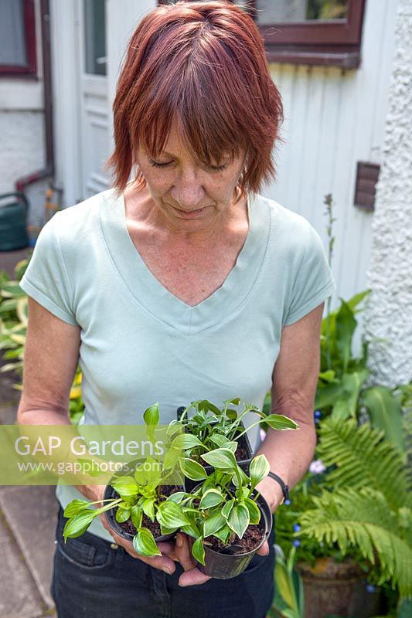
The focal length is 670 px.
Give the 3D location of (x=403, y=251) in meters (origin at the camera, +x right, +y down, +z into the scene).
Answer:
(0.71, -0.21, 2.38)

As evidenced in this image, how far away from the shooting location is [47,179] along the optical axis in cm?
616

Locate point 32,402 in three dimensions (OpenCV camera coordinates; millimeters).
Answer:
(-347, 188, 1328)

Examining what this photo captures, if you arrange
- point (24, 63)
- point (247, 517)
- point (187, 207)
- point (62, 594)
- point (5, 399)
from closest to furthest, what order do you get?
point (247, 517) < point (187, 207) < point (62, 594) < point (5, 399) < point (24, 63)

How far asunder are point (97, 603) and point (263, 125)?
959mm

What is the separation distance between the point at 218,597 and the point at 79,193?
5010 mm

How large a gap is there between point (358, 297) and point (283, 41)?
1.25m

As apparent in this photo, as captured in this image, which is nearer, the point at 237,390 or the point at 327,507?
the point at 237,390

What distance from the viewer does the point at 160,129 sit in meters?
1.06

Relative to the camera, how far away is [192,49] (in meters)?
1.06

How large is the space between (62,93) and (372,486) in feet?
15.5

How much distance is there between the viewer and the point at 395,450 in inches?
87.0

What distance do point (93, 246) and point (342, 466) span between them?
1.34 meters

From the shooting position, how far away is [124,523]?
3.55 feet

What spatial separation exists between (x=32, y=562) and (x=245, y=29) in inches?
87.7

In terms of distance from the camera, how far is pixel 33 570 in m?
2.58

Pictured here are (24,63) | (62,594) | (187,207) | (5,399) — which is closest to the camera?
(187,207)

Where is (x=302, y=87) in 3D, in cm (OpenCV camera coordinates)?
(42, -96, 287)

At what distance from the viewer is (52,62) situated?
19.0 feet

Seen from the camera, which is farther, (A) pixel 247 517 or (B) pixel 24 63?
(B) pixel 24 63

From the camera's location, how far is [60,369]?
4.27ft

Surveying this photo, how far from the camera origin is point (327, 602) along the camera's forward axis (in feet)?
7.08

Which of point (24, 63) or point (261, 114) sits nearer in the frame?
point (261, 114)
